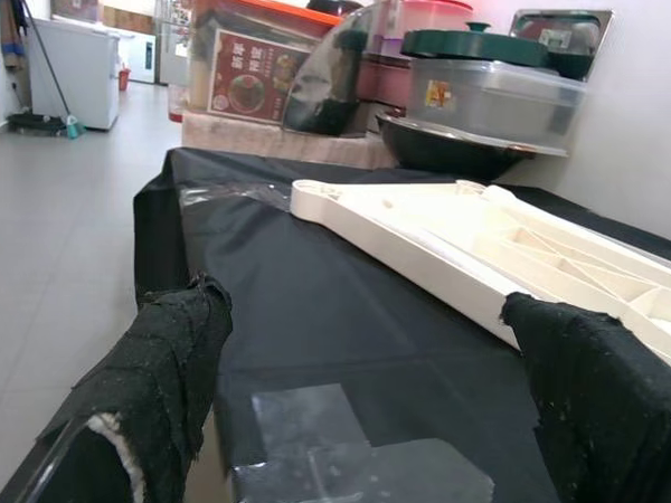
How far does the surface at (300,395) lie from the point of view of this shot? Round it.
26 cm.
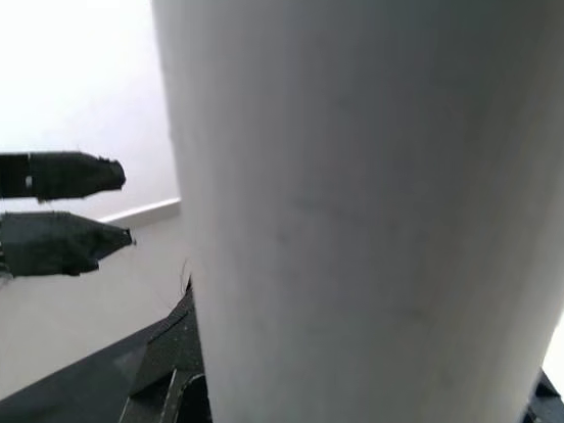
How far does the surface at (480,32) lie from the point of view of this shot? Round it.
4 cm.
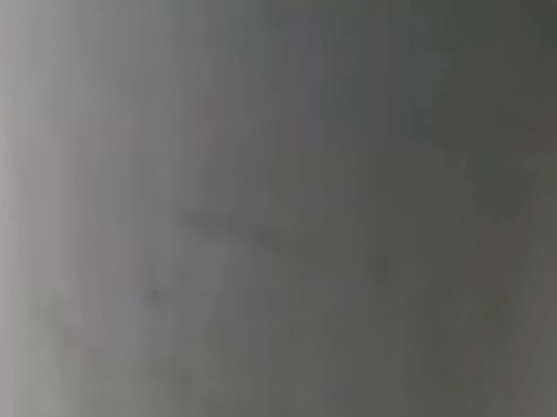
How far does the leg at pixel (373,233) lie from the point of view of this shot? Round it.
5 cm.
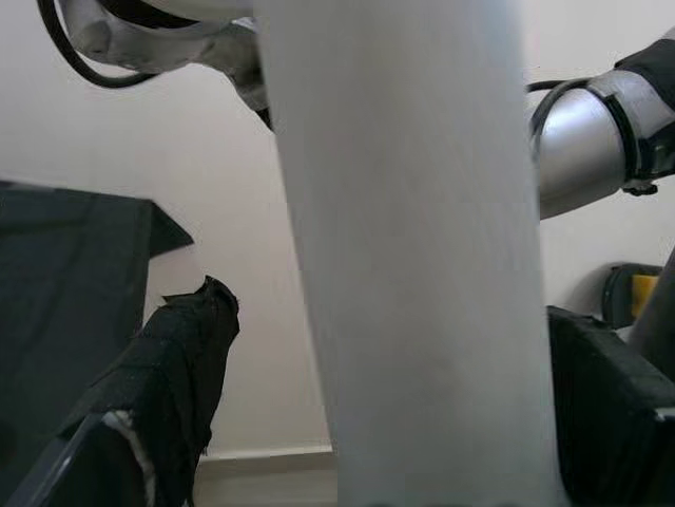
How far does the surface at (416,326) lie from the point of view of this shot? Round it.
6 cm.
